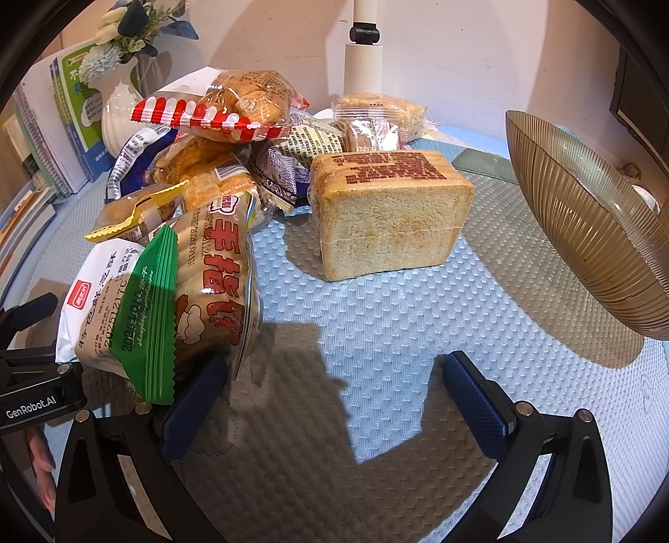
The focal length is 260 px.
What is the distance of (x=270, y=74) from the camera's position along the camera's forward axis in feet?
0.449

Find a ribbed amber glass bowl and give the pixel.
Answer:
(586, 234)

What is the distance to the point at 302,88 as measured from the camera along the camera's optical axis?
32.0cm

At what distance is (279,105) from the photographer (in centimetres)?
13.0

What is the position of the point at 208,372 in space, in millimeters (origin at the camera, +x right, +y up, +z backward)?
(-47, -36, -83)

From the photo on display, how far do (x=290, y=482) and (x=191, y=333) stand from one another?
2.82 inches

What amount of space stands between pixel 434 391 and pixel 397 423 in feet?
0.075

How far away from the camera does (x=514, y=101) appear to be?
257 mm

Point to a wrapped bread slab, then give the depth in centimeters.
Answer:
(389, 213), 10.8 centimeters

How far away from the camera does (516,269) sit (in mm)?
141

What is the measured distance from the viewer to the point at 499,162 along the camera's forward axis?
0.700 ft

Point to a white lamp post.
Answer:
(364, 54)

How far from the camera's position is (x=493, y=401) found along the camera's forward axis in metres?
0.066

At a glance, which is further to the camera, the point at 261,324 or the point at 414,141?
the point at 414,141

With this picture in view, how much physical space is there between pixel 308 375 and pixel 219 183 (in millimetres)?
120

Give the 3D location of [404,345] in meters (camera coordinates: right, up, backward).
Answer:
(0.033, -0.032, -0.115)

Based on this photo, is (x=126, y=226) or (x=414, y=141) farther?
(x=414, y=141)

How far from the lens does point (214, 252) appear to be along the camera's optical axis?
0.091m

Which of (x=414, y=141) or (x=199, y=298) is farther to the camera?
(x=414, y=141)

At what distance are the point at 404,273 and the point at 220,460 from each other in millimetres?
134
